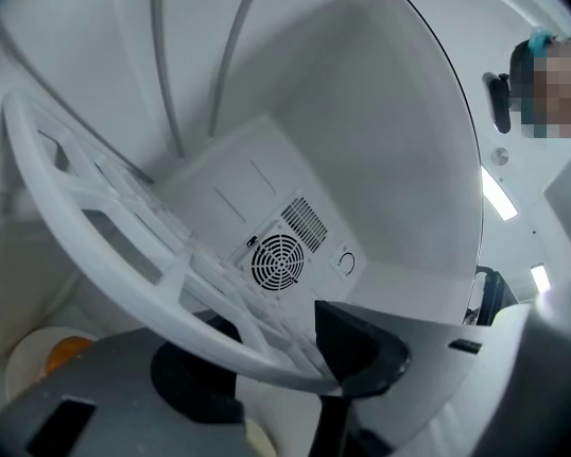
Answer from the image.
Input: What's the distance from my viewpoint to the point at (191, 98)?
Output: 7.2 centimeters
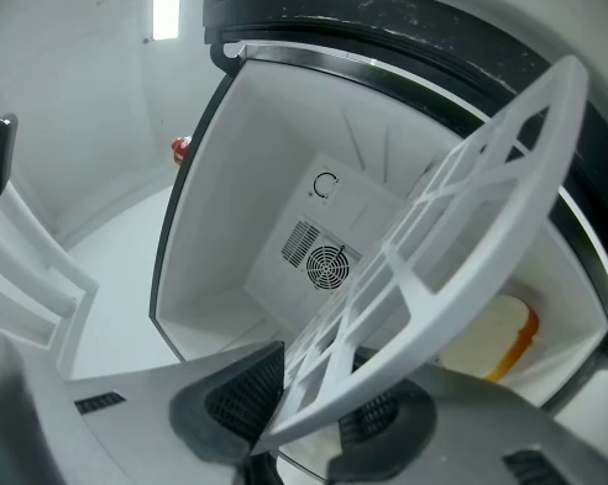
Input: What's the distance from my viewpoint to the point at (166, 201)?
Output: 117.2 centimeters
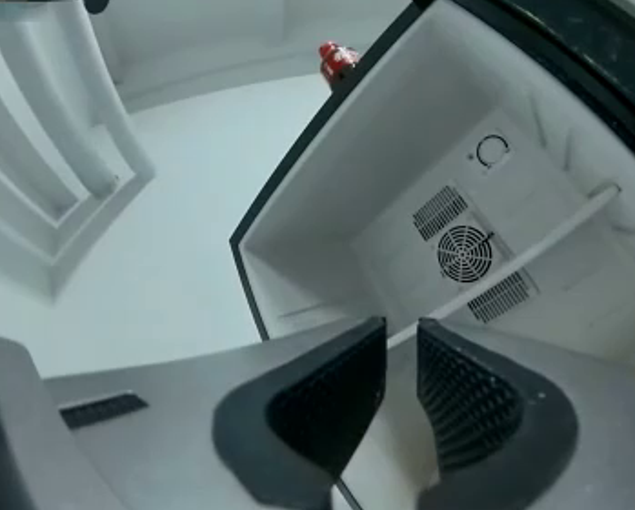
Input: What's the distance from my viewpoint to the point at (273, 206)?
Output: 32.4 centimeters
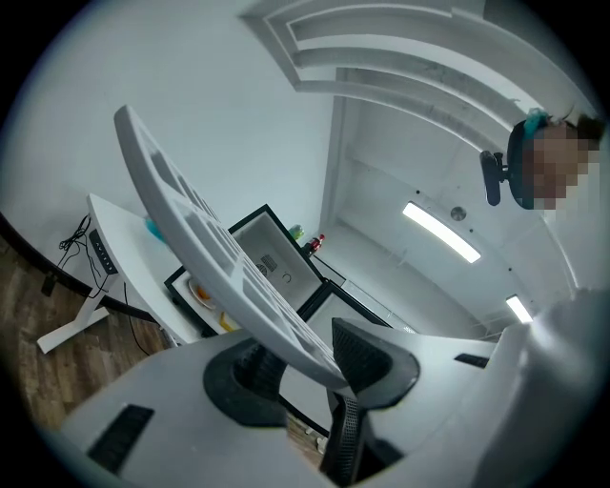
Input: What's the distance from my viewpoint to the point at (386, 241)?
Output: 270.7 centimeters
